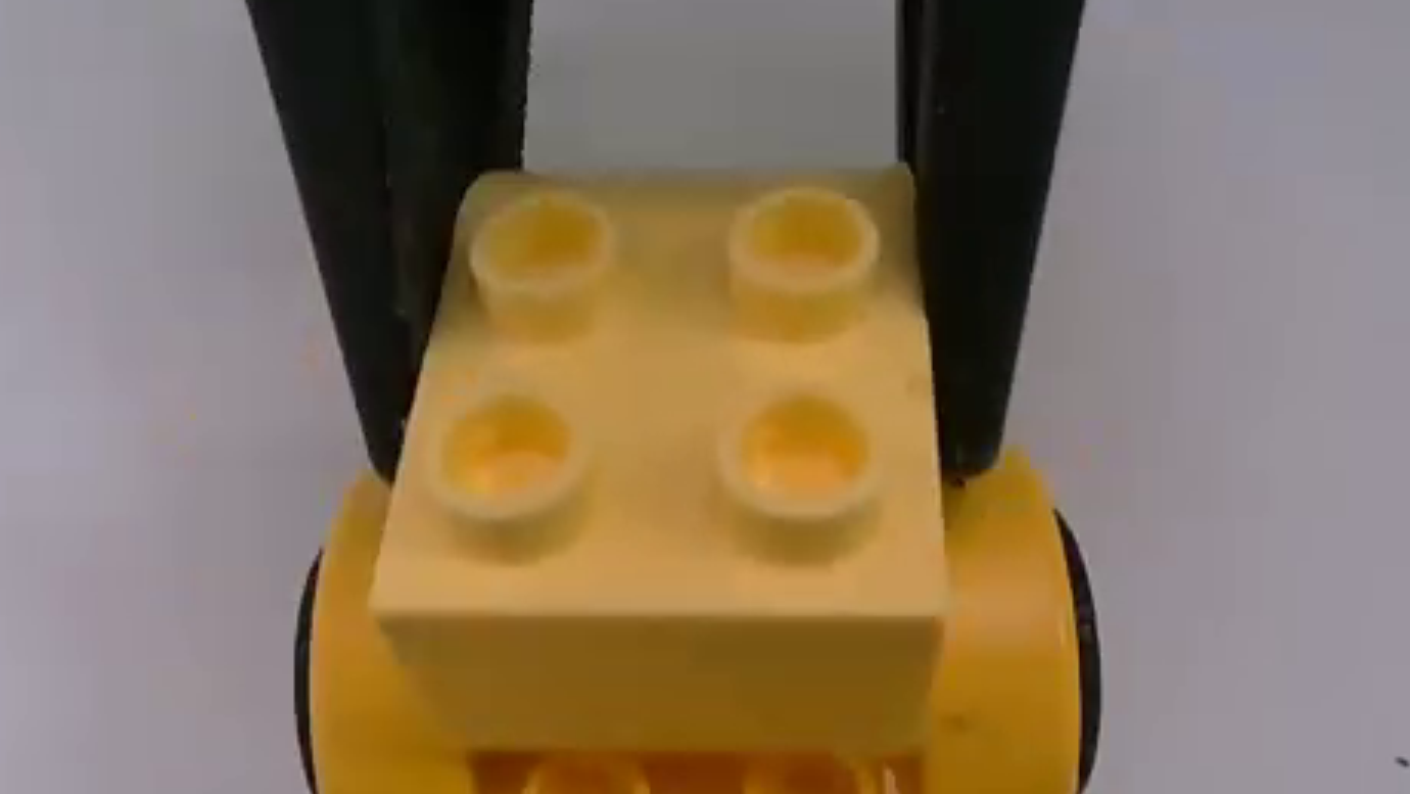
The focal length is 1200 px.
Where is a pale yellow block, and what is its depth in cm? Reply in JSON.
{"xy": [666, 675], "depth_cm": 7.1}
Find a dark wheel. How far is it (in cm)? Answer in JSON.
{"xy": [1086, 657], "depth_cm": 9.1}
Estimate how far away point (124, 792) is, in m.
0.113
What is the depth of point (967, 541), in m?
0.087
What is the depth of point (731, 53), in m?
0.174
